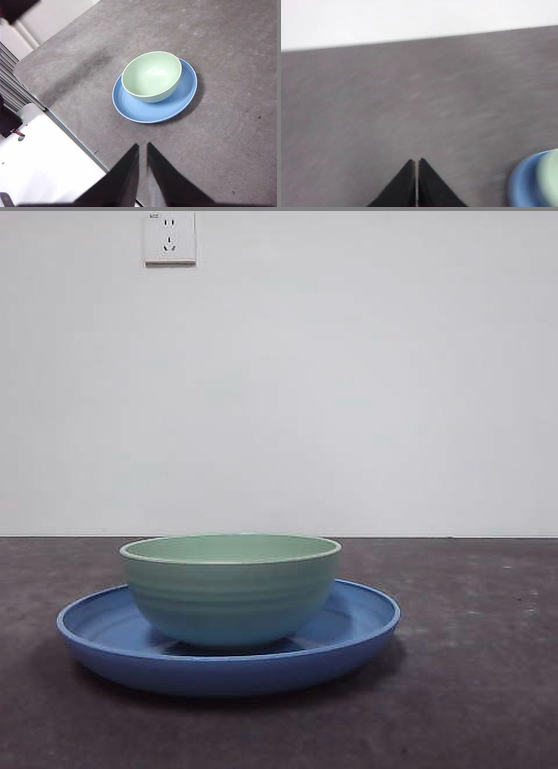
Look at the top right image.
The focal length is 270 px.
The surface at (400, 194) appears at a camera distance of 90 mm.
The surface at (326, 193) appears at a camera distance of 366 mm.
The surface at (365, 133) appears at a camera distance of 461 mm.
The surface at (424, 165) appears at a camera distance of 118 mm.
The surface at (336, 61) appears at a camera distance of 668 mm.
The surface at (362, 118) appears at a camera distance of 492 mm.
